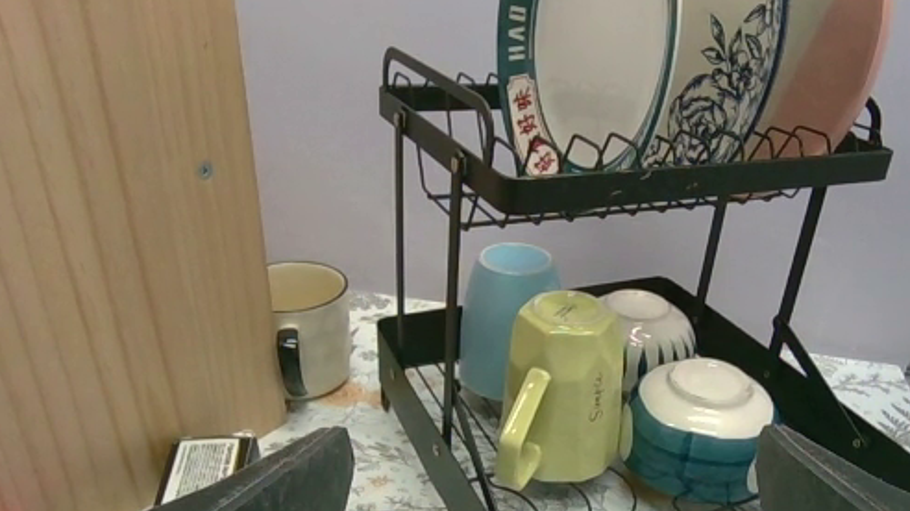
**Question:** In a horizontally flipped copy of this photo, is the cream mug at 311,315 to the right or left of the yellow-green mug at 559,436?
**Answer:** right

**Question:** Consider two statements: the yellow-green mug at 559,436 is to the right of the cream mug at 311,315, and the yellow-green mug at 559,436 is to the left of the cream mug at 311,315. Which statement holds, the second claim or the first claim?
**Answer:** the first claim

